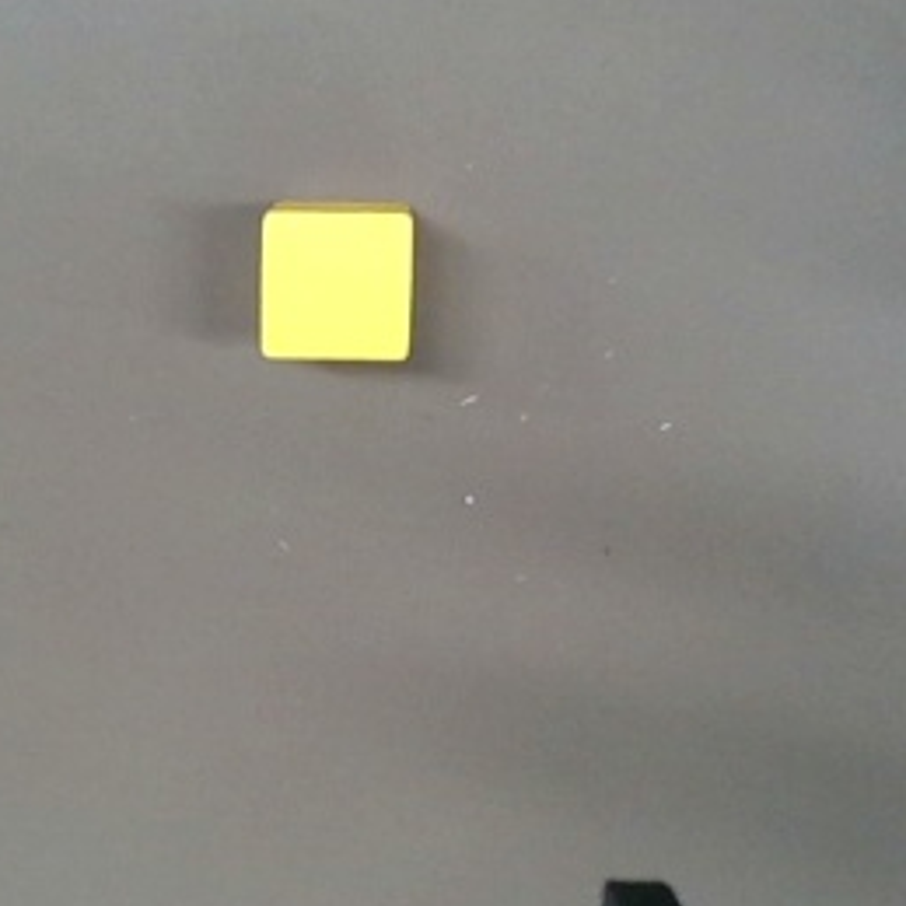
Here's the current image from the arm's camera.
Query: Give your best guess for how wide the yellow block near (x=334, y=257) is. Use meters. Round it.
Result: ~0.05 m
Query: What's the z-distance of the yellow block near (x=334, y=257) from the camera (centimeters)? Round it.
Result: ~46 cm
